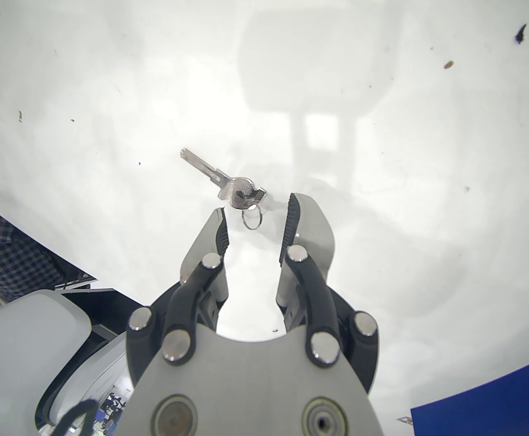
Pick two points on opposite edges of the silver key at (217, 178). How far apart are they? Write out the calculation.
Actual size ~ 6.4 cm
Opposite edges: (180, 154), (257, 203)
Apparent size = sqrt((257 - 180)**2 + (203 - 154)**2) = 91 px
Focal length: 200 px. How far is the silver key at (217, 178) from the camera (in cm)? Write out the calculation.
Distance from the camera = focal length * actual size / apparent size = 200 * 6.4 / 91 = 14.1 cm
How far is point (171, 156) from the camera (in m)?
0.142
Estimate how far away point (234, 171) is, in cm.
13.4
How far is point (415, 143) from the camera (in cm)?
9.5
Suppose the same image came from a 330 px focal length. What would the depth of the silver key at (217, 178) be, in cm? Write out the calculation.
Distance from the camera = focal length * actual size / apparent size = 330 * 6.4 / 91 = 23.2 cm
